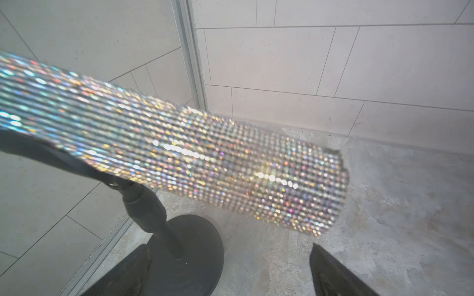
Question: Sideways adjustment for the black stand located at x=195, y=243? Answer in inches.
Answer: About 2.0 inches to the left, I think.

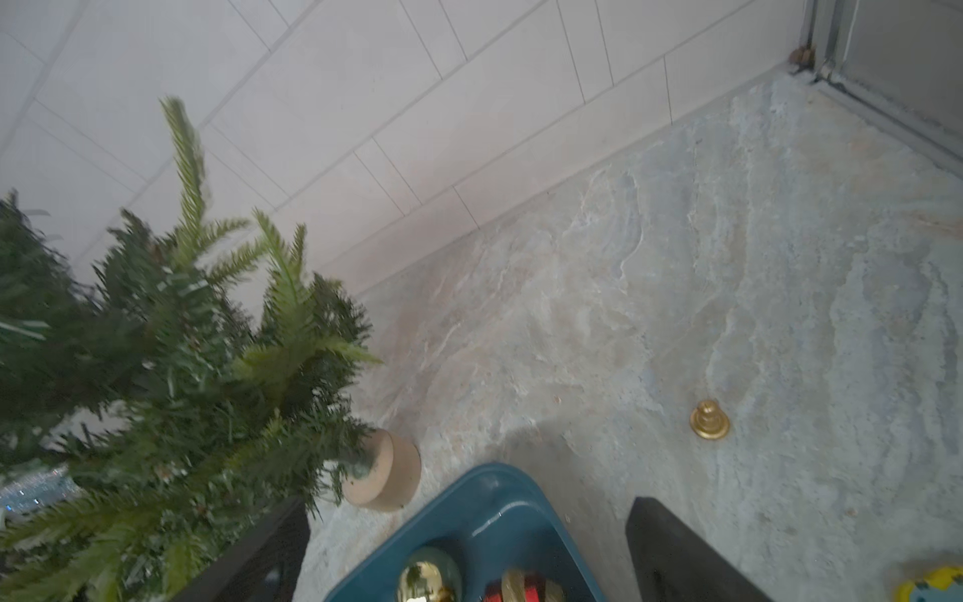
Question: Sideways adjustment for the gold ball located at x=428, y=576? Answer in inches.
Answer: About 1.4 inches to the left, I think.

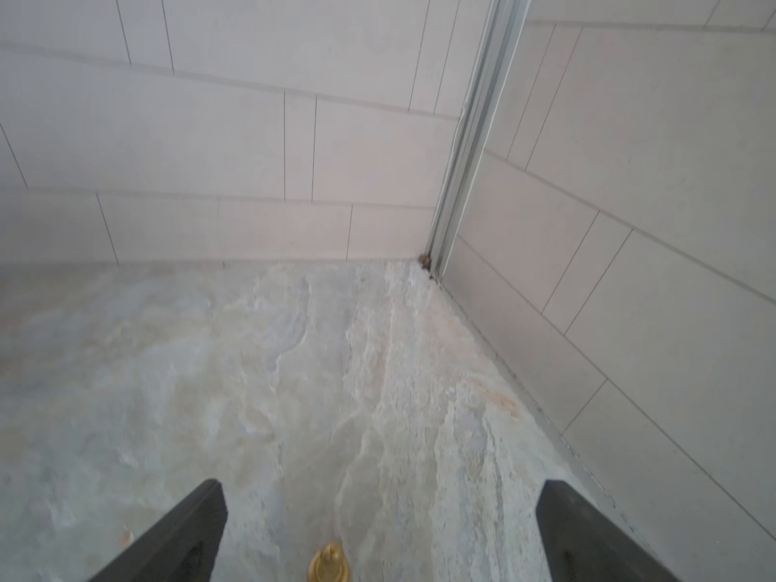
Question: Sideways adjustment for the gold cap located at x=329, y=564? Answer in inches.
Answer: About 1.2 inches to the left, I think.

